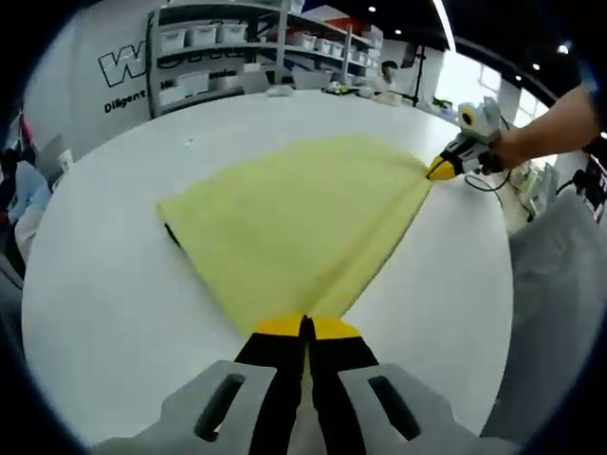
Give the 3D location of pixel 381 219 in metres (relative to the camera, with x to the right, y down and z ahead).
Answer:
(0.077, -0.008, 0.200)

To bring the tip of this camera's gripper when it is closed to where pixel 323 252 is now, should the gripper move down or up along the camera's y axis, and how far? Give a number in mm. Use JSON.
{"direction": "up", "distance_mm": 30}

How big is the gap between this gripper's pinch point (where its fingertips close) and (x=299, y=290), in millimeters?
12

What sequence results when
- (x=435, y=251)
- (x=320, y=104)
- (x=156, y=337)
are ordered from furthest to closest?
(x=320, y=104), (x=435, y=251), (x=156, y=337)

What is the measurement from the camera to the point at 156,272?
0.13 meters

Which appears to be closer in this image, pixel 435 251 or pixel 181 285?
pixel 181 285

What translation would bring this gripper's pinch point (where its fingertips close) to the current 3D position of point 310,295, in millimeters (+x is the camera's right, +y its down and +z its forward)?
(5, -4, 8)

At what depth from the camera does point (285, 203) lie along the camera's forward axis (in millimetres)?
201

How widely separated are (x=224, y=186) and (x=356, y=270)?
6.66 inches

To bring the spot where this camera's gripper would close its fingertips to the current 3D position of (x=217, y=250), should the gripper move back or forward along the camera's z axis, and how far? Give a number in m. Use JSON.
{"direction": "forward", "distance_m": 0.025}

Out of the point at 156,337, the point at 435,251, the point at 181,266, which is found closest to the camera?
the point at 156,337

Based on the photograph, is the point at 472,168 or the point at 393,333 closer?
the point at 393,333

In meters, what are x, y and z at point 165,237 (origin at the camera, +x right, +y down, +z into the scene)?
(-0.137, 0.010, 0.159)

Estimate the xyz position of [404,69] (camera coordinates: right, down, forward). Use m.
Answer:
(1.051, -1.703, 1.491)

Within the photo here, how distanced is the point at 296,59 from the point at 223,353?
3.74 metres

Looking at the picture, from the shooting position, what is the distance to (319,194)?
0.22 m

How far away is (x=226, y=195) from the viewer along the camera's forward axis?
0.665ft

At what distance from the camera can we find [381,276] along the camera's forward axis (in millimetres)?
150

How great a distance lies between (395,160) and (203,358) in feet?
1.20

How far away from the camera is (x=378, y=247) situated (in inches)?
6.73

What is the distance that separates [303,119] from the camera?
47.3 cm

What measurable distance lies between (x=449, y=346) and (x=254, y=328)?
0.14 meters

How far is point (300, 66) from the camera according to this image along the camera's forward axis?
2646 mm

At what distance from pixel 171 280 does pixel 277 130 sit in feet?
1.19

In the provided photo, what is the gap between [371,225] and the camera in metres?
0.19

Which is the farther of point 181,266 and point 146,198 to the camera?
point 146,198

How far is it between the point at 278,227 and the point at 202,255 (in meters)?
0.07
